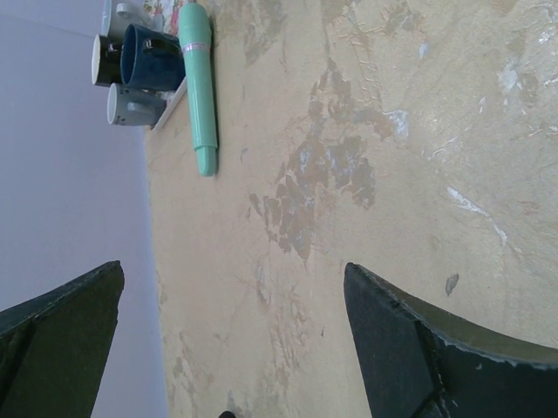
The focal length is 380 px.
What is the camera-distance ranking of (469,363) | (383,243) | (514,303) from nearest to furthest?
1. (469,363)
2. (514,303)
3. (383,243)

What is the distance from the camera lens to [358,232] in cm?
29.0

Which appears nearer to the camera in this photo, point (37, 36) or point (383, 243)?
point (383, 243)

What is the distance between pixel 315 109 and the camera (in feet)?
1.10

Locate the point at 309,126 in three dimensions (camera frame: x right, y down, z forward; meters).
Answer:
(0.027, -0.074, 0.340)

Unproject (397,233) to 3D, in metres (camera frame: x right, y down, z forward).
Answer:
(0.080, 0.017, 0.262)

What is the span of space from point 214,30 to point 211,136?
15.3 centimetres

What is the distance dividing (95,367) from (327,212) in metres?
0.23

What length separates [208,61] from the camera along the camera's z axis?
49.1 cm

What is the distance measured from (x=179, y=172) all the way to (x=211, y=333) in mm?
258

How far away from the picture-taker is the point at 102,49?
584 mm

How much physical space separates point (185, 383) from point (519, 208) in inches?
20.26

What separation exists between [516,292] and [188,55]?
0.45 m

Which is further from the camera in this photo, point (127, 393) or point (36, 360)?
point (127, 393)

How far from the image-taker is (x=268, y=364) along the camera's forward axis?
381 mm

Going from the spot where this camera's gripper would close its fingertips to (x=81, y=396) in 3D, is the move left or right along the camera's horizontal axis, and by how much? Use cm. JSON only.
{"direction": "left", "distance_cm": 4.0}

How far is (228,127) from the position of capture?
46.5 cm

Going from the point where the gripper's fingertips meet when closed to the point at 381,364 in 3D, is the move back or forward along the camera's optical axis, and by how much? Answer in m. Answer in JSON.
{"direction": "back", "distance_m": 0.038}

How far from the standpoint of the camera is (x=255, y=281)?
15.91 inches

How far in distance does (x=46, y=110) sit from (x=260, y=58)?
0.54 metres

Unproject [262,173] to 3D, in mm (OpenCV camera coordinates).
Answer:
(-18, -37, 400)

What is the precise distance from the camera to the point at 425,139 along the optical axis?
0.25 meters

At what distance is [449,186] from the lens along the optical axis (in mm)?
233

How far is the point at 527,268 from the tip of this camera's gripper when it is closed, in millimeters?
153

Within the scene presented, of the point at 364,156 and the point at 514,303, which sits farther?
the point at 364,156

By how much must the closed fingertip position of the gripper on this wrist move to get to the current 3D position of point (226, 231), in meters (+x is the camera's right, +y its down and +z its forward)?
(-0.047, 0.002, 0.313)

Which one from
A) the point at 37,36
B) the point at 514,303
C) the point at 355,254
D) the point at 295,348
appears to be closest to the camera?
the point at 514,303
